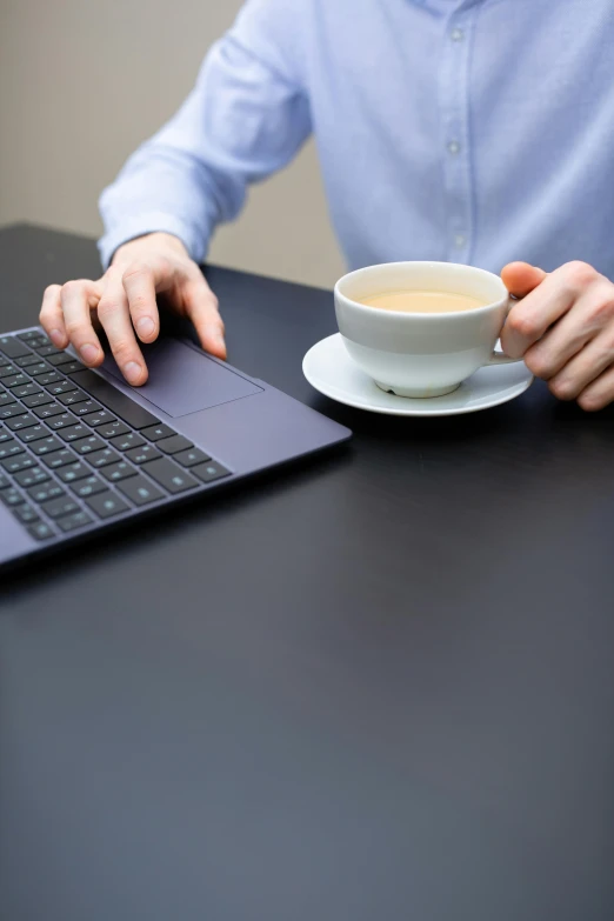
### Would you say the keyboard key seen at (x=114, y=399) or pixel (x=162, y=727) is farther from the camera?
The keyboard key seen at (x=114, y=399) is the farther one.

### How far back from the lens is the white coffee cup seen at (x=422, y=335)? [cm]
Estimated at 80.8 centimetres.

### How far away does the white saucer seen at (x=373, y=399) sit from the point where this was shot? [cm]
Around 85.2 centimetres.

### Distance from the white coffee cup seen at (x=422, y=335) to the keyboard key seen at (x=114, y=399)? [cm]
I'd say 21.2 centimetres.

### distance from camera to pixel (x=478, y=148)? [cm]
Close to 119.5 centimetres.

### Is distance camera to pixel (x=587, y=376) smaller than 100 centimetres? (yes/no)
Yes

